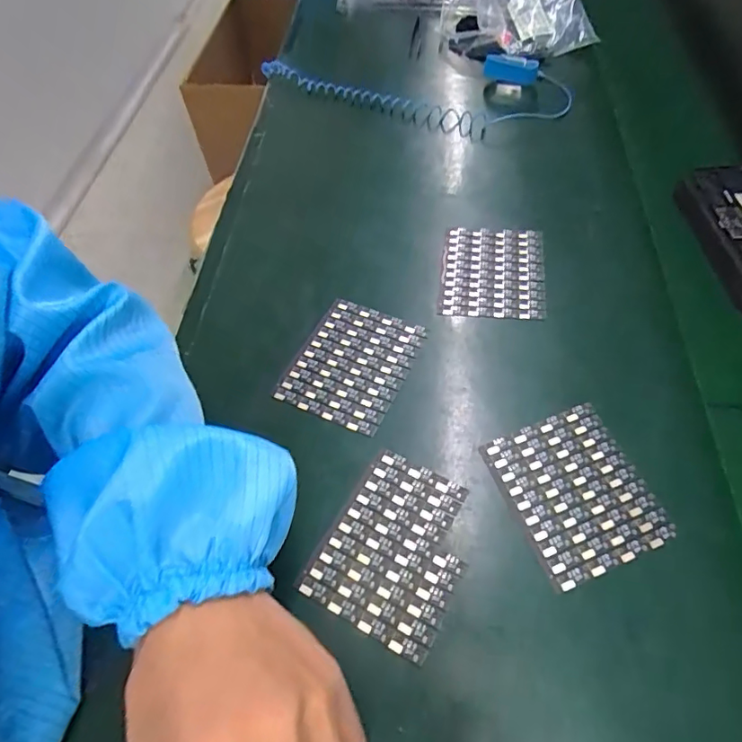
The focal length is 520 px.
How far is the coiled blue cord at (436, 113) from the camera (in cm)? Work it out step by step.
Edges: (266, 78), (573, 96)
Actual span ≈ 34.6 cm
Span in the image = sqrt((573 - 266)^2 + (96 - 78)^2) = 308 px
Distance = focal length * actual span / span in the image = 520 * 34.6 / 308 = 58.4 cm
